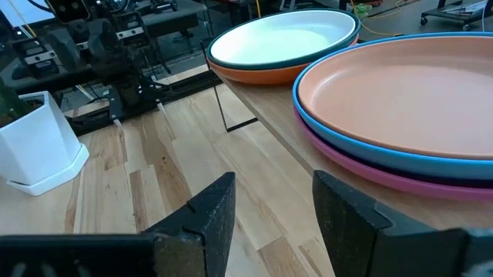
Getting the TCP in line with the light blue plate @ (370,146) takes 5 cm right and 1 cm up.
